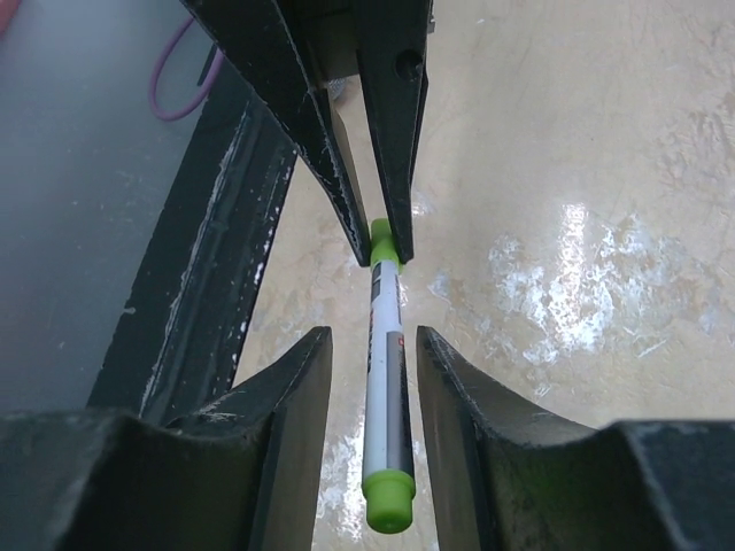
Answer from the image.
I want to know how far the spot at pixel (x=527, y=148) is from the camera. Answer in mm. Depth: 348 millimetres.
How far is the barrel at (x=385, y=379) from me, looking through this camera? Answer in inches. Depth: 4.4 inches.
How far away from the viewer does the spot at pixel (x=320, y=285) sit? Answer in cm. Somewhere near 34.5 centimetres.
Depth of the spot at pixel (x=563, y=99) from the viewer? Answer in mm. It's 357 millimetres away.
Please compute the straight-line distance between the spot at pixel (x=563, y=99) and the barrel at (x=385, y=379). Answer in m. Straight line: 0.332 metres.
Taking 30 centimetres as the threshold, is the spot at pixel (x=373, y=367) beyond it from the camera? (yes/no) no
